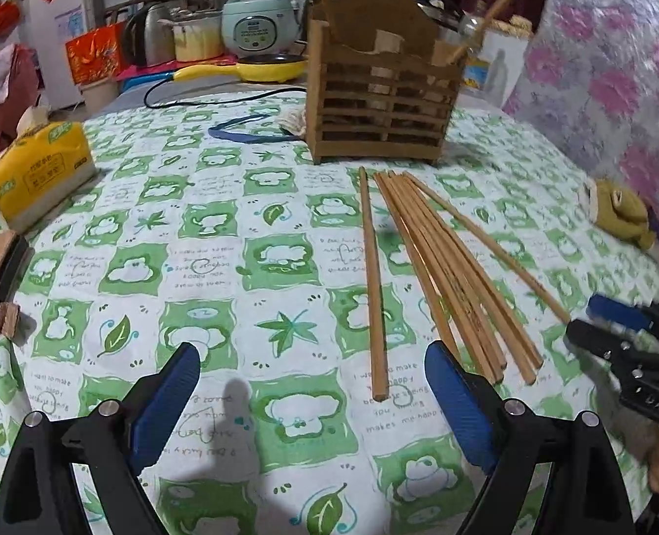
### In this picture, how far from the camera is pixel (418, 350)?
15.7 centimetres

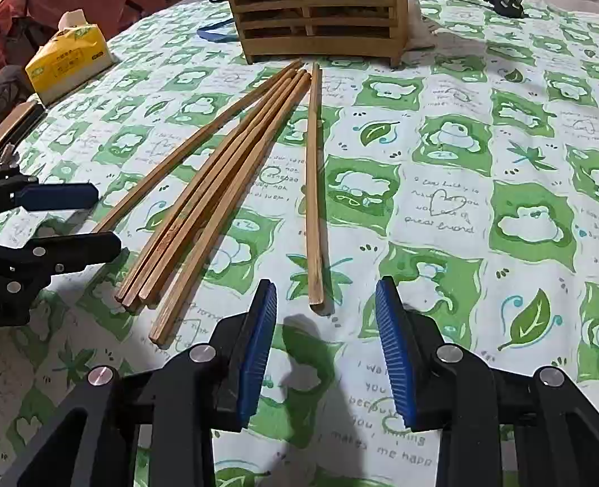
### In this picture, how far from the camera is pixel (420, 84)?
21.3 centimetres

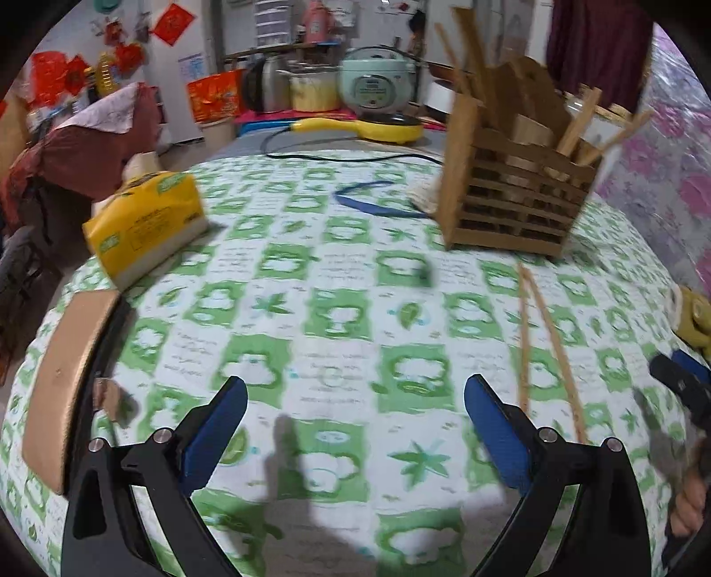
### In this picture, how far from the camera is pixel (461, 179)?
19.3 centimetres

